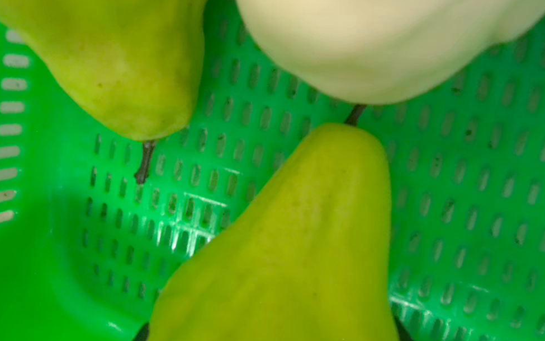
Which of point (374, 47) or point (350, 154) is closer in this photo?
point (374, 47)

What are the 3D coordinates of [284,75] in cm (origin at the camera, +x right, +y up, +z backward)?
(0.4, 2.8, -11.6)

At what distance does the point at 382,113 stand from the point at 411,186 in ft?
0.07

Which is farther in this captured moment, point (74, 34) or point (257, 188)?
point (257, 188)

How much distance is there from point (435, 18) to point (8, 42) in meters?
0.13

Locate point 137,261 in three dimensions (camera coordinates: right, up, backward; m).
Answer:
(-0.050, -0.031, -0.142)

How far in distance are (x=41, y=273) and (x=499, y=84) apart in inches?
6.59

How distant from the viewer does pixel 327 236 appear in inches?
3.07

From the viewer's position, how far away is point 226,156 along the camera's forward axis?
0.13 meters

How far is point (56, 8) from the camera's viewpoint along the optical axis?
75 millimetres

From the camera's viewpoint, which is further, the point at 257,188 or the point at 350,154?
the point at 257,188

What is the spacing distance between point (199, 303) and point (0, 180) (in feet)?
0.34

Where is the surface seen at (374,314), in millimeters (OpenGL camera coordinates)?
(19, -25, -75)

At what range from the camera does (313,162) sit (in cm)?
8.7

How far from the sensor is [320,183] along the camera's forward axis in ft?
0.27

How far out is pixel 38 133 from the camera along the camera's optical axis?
13.5 cm

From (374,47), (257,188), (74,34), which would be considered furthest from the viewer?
(257,188)

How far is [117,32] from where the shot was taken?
83mm

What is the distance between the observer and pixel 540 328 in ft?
0.39

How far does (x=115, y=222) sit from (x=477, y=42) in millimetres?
127

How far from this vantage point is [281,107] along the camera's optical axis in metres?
0.12

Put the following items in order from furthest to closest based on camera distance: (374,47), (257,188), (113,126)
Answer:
(257,188), (113,126), (374,47)

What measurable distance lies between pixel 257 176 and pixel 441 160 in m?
0.06
